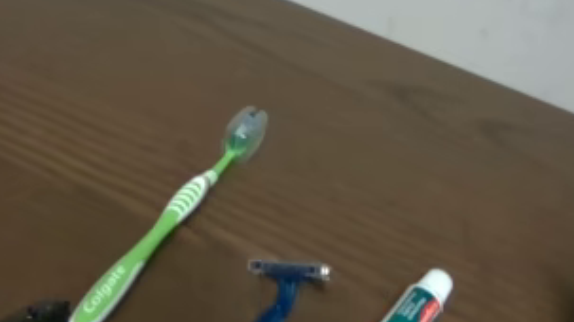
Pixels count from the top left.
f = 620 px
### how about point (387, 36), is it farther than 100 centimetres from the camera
no

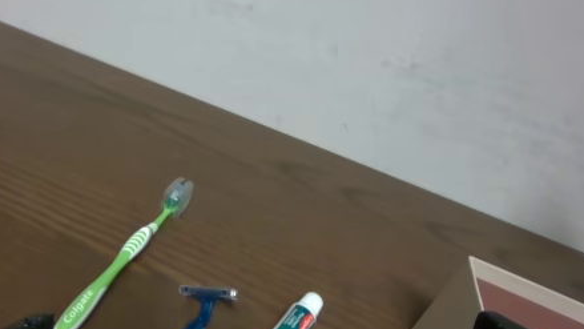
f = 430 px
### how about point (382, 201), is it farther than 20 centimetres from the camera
yes

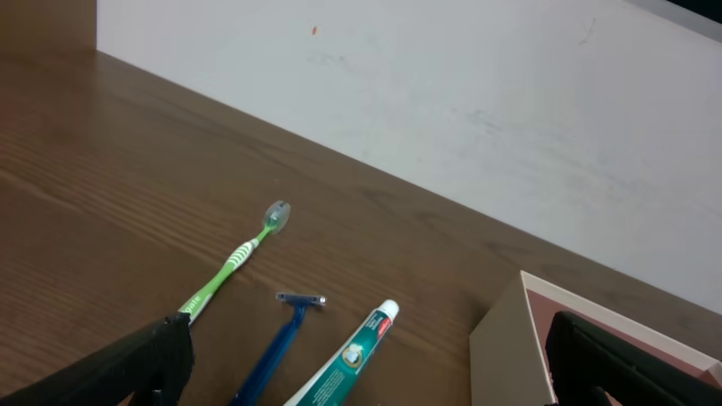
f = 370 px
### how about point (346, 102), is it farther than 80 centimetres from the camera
no

